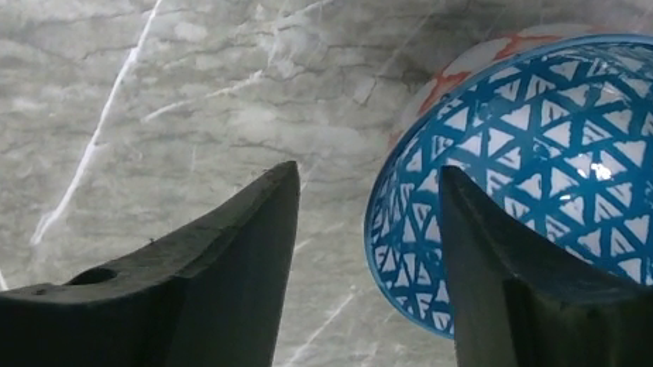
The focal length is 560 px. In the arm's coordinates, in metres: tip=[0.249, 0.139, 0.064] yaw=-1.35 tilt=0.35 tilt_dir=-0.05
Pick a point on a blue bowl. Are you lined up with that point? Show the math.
Blue bowl: at (572, 170)
Where the gripper would land: (366, 178)
Offset right in the picture ≈ 0.079 m
Offset up in the picture ≈ -0.034 m
Picture right, in the arm's axes = (cos(yaw), sin(yaw)) = (cos(-1.35), sin(-1.35)) = (0.219, -0.976)
Picture up, in the arm's axes = (-sin(yaw), cos(yaw)) = (0.976, 0.219)
Move = offset right × picture right + offset up × picture up = 0.079 × (0.219, -0.976) + (-0.034) × (0.976, 0.219) = (-0.016, -0.085) m
Goal = tip + move = (0.249, 0.139) + (-0.016, -0.085) = (0.233, 0.054) m
Distance to move = √((-0.016)² + (-0.085)²) = 0.086 m
Lined up (within 0.02 m)? 0.086 ≥ 0.02, so no
